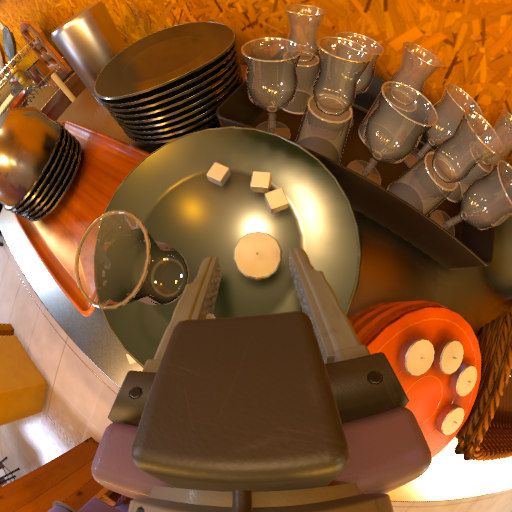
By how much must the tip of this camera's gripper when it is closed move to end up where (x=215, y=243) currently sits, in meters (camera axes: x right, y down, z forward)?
(-0.034, -0.016, 0.027)

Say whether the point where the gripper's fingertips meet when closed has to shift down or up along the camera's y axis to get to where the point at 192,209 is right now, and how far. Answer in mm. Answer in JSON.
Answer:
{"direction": "up", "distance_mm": 48}

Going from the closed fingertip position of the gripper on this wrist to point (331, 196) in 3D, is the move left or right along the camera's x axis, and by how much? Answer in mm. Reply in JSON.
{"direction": "right", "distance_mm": 67}

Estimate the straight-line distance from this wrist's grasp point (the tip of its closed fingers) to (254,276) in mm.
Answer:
12

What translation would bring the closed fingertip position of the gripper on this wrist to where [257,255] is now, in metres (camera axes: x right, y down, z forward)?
(0.002, -0.005, 0.008)

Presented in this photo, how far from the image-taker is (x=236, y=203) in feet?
0.67

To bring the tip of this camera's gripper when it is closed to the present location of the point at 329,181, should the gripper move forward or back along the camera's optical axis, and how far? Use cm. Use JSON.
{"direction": "forward", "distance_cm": 2.3}

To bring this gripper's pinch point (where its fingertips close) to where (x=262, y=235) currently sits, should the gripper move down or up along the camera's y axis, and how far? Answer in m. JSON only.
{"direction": "up", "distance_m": 0.021}

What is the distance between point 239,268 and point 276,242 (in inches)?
1.37

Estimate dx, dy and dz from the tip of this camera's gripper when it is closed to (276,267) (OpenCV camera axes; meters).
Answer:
(0.017, 0.004, 0.007)

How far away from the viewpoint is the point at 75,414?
1.01 meters

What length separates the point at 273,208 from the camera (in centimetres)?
18.7

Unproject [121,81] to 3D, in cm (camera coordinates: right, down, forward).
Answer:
(-21.2, -27.6, 24.8)

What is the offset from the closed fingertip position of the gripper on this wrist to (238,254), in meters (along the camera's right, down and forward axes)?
(-0.012, -0.006, 0.009)

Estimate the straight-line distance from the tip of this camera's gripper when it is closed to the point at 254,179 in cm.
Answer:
7.5

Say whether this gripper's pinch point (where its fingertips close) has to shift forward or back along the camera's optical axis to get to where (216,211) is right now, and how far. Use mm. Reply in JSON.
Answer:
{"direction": "forward", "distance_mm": 34}

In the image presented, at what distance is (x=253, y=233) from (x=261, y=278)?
0.04 meters

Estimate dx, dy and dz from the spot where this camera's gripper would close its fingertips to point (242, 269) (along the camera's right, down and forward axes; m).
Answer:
(-0.009, 0.005, 0.007)

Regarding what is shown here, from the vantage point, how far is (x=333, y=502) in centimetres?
2.1

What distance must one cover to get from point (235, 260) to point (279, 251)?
1.35 inches
